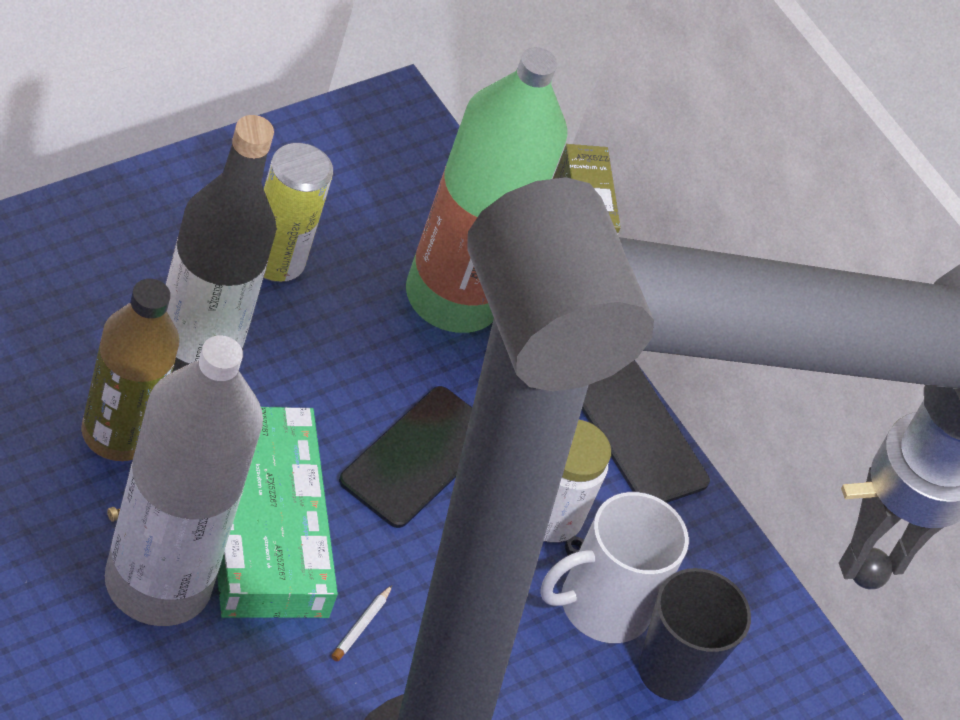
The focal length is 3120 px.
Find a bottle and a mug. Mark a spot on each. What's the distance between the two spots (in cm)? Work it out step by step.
Bottle: pixel (223, 247), depth: about 249.8 cm
Mug: pixel (619, 567), depth: about 251.2 cm
Offset across the image: about 40.9 cm
Depth offset = 251.2 - 249.8 = 1.4 cm
Total distance = sqrt(offset across the image^2 + depth offset^2) = sqrt(40.9^2 + 1.4^2) = 40.9 cm
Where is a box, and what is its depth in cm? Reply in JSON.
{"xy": [280, 527], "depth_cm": 254.0}
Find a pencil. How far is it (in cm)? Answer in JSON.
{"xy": [360, 625], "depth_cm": 253.7}
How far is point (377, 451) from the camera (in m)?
2.65
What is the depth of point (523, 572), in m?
2.07
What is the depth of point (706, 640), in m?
2.58
